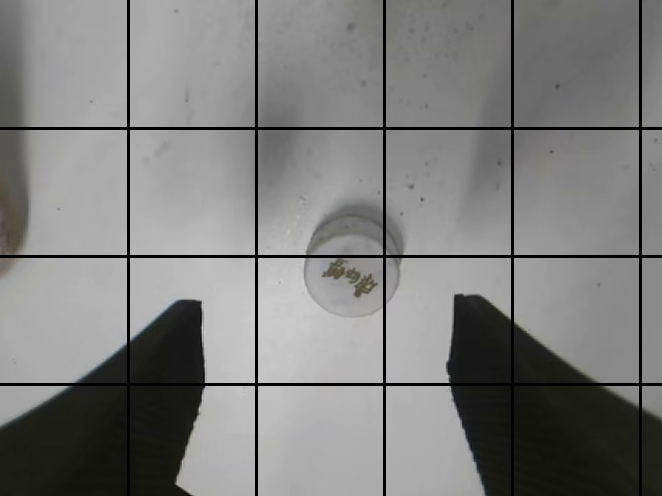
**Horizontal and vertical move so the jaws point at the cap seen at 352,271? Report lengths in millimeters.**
8 millimeters to the right and 1 millimeter up.

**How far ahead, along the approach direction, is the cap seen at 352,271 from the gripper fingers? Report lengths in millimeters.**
~29 millimeters.

